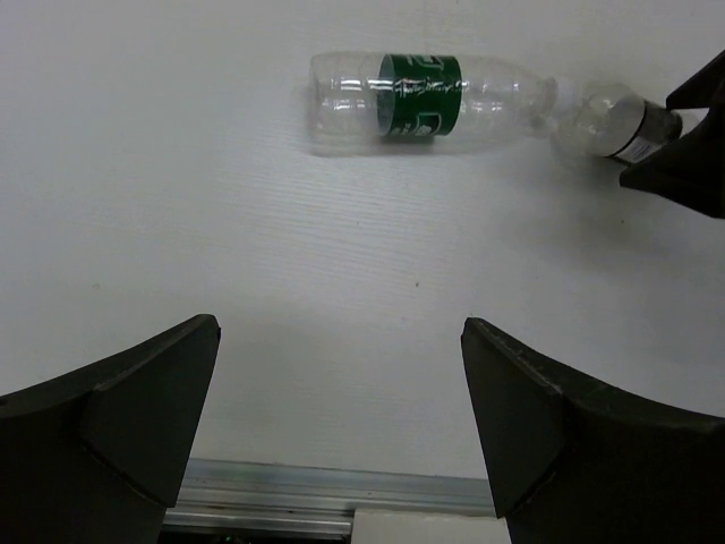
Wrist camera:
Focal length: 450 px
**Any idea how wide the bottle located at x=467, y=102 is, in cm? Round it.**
Approximately 8 centimeters

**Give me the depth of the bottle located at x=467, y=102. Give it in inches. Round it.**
Approximately 15 inches

